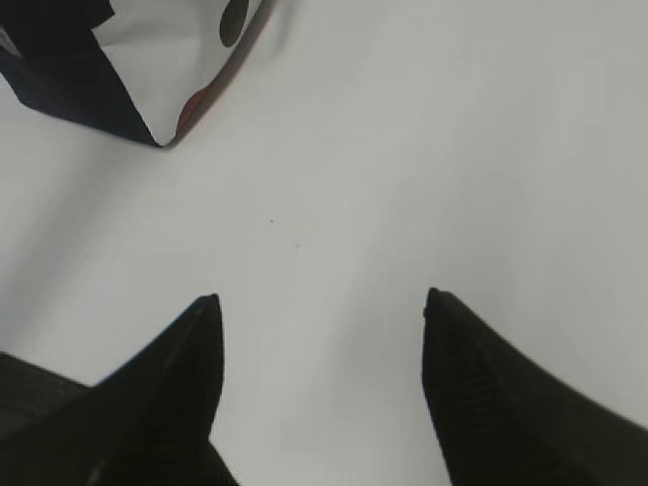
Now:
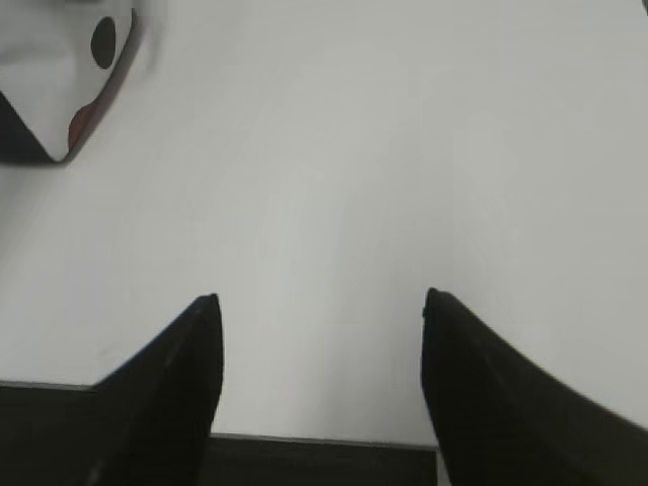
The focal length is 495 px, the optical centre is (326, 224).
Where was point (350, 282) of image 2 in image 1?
hidden
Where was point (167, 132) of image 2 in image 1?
[281, 136]
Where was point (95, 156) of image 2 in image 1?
[201, 147]
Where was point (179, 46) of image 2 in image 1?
[313, 28]
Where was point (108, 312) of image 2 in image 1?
hidden
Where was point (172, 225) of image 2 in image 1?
[268, 254]
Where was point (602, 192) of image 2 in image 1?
out of view
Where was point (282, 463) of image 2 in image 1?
out of view
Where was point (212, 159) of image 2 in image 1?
[324, 183]
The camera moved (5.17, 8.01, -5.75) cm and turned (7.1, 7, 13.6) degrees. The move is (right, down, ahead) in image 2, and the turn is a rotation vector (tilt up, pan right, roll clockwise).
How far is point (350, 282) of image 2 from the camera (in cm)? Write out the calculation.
In image 1: hidden, so can't triangulate
Depth ≈ 36.7 cm
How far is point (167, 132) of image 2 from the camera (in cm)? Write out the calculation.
In image 1: (281, 136)
Lens distortion: small
Corrected for the turn = (281, 136) rotated by (-7.1, -7, -13.6) degrees = (208, 217)
Parallax in y = 217 - 132 = 85 px
Pixels from centre = 217 - 224 = -7 px
Depth = (focal length * move down - pixels from centre * move ahead) / parallax = (495 * 8.01 - (-7) * (-5.75)) / 85 = (3964.95 - 40.25) / 85 = 3924.7 / 85 = 46.2 cm
